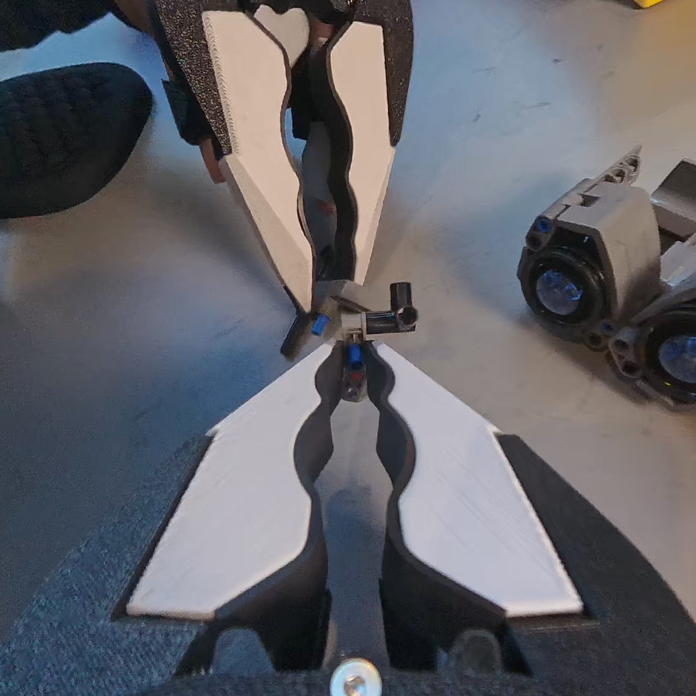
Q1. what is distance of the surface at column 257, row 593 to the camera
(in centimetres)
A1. Roughly 6.3 cm from the viewpoint.

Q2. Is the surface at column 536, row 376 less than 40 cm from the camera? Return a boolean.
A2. true

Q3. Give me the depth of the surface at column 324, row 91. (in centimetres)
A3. Its depth is about 18.3 cm.

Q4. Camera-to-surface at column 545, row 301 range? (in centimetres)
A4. Its depth is about 15.9 cm.

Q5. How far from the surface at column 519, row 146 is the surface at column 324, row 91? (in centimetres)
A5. Best guess: 10.1 cm.

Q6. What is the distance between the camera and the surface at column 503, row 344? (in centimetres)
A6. Maybe 18.0 cm.

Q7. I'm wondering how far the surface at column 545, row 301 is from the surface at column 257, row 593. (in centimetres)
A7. That's roughly 13.5 cm.

